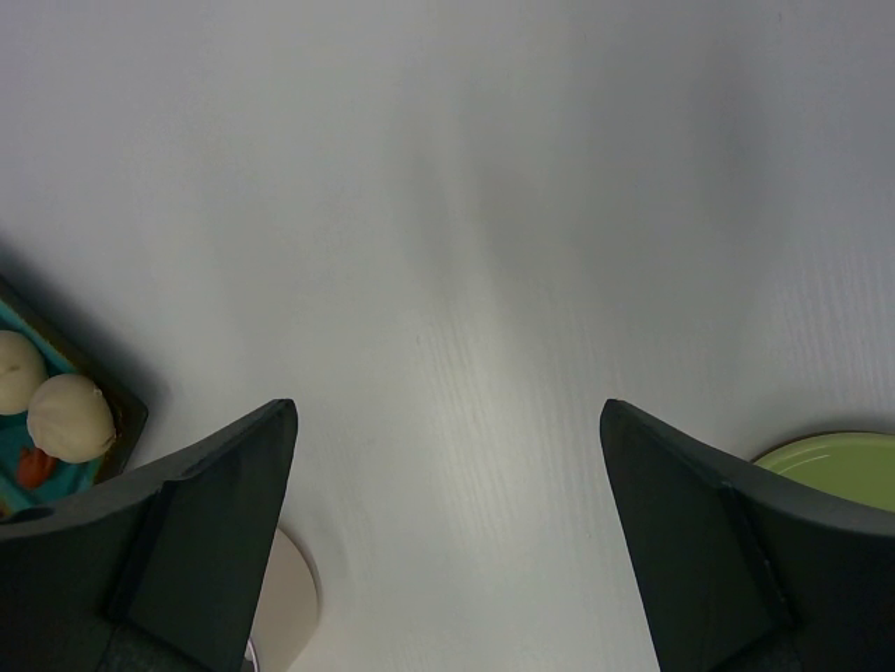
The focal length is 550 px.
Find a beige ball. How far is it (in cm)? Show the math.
Position in the image: (70, 416)
Opposite edges: (54, 376), (83, 461)
Span in pixels = √((83 - 54)² + (461 - 376)²) = 90 px
Physical span ≈ 5.7 cm
Distance from the camera = focal length · physical span / span in pixels = 550 · 5.7 / 90 = 34.8 cm
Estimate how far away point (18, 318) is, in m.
0.37
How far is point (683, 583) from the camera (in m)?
0.10
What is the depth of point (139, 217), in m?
0.34
